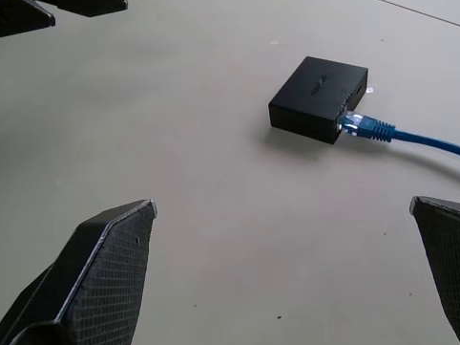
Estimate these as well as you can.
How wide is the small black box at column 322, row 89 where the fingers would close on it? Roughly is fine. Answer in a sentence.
The small black box at column 322, row 89 measures 2 inches across.
